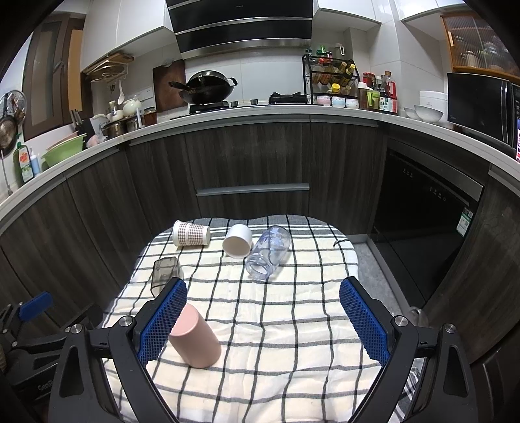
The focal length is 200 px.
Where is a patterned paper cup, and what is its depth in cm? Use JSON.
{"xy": [187, 234], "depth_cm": 50.4}
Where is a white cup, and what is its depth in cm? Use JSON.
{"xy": [237, 243], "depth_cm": 46.6}
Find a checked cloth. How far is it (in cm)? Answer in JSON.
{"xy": [293, 360], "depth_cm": 26.5}
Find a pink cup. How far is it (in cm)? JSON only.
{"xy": [192, 336], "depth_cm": 22.0}
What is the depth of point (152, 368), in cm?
24.0
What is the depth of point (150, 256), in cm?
50.3
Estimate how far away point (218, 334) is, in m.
0.314
